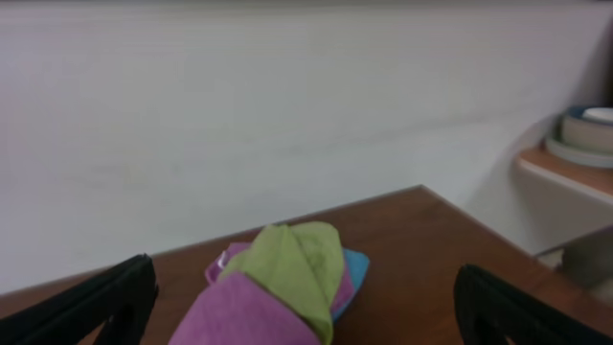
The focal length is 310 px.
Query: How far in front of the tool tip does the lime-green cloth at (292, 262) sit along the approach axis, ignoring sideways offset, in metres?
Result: 0.240
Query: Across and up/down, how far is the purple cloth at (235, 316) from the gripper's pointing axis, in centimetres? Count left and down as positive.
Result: [7.2, 19.9]
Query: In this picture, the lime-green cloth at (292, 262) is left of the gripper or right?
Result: left
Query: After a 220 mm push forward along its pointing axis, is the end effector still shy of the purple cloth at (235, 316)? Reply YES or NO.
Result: NO
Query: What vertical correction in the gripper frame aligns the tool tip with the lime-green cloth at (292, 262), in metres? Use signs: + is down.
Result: 0.198
